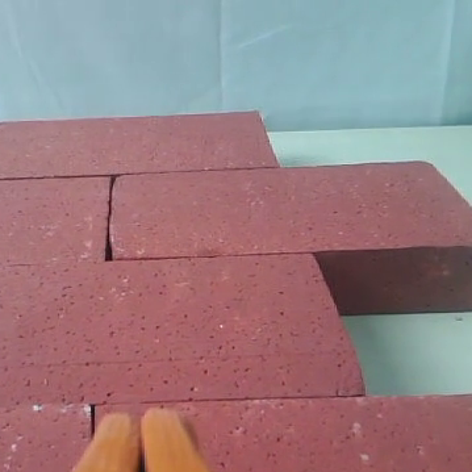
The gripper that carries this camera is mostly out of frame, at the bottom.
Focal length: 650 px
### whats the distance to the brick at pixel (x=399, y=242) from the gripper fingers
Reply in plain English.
Around 32.1 cm to the brick at pixel (x=399, y=242).

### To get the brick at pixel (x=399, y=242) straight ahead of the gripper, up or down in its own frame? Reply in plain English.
You'd move down.

